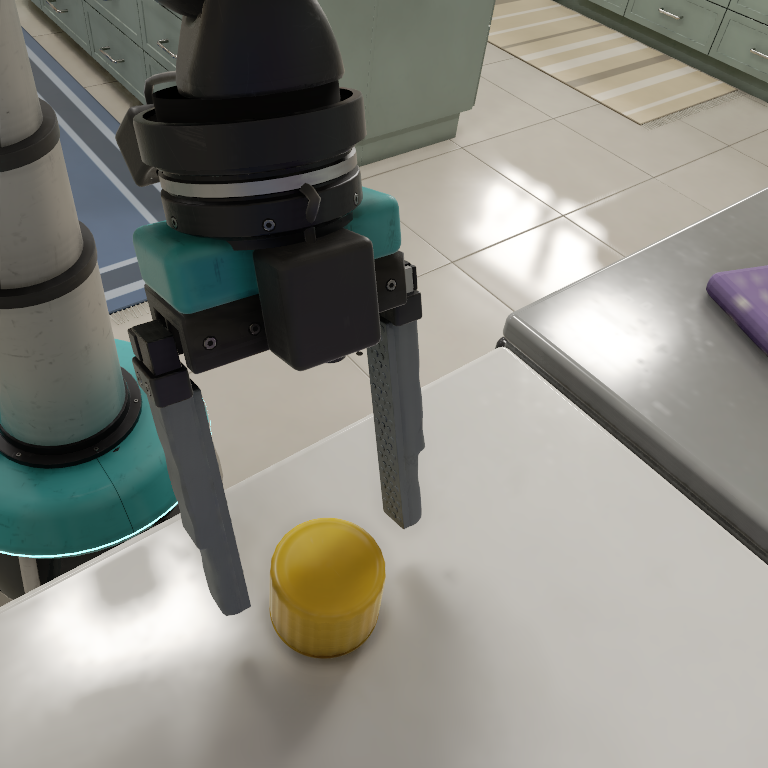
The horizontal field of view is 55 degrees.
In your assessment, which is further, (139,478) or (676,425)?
(139,478)

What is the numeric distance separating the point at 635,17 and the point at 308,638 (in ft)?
11.468

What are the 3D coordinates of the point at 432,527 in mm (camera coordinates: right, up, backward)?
(24, -72, -366)

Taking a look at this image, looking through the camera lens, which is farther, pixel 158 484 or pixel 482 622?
pixel 158 484

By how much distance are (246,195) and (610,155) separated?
99.22 inches

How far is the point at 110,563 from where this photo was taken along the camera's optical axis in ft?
1.098

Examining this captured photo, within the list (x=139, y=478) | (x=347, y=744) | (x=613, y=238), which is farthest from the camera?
(x=613, y=238)

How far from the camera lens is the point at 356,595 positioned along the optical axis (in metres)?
0.298

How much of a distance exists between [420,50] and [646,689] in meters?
2.099

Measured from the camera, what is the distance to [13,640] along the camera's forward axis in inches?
12.04

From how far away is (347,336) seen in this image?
0.739 ft

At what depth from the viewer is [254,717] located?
29.5 centimetres

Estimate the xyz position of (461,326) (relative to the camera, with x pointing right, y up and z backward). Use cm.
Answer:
(18.9, 14.0, -178.3)

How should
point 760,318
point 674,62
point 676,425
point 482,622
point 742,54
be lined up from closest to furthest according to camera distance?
point 482,622
point 676,425
point 760,318
point 742,54
point 674,62

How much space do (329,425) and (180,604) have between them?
3.922 feet

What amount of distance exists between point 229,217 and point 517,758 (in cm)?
23.8

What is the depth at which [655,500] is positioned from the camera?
39.3cm

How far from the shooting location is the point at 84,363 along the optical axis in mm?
840

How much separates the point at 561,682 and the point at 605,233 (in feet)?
6.540

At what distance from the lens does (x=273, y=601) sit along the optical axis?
0.306 meters

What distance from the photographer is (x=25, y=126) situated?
2.167 ft

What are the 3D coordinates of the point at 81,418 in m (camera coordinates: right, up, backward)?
(-0.367, -0.042, -0.887)

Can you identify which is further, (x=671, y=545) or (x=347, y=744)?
(x=671, y=545)
